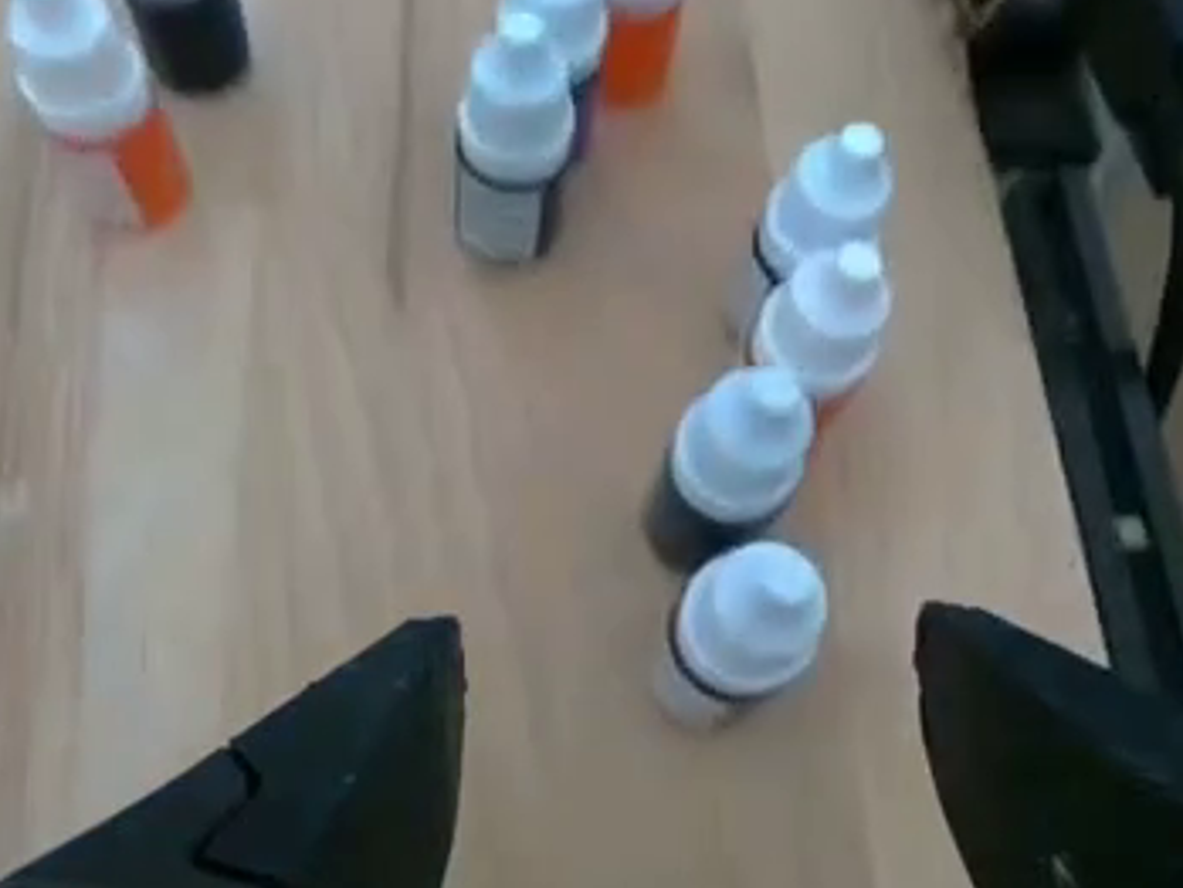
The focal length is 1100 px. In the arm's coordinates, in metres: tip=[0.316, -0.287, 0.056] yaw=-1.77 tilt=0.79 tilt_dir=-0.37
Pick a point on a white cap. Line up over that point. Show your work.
White cap: at (79, 62)
Going straight down, the gripper lands at: (581, 744)
Gap right in the picture ≈ -0.083 m
Gap up in the picture ≈ 0.094 m
Picture right, in the arm's axes = (cos(yaw), sin(yaw)) = (cos(-1.77), sin(-1.77)) = (-0.198, -0.980)
Picture up, in the arm's axes = (-sin(yaw), cos(yaw)) = (0.980, -0.198)
Move = gap right * picture right + gap up * picture up = -0.083 * (-0.198, -0.980) + 0.094 * (0.980, -0.198) = (0.109, 0.063) m
New position = tip + move = (0.316, -0.287) + (0.109, 0.063) = (0.425, -0.224) m
Distance to move = sqrt(0.109^2 + 0.063^2) = 0.126 m
Lined up to begin with (within 0.02 m)? 0.126 >= 0.02, so no
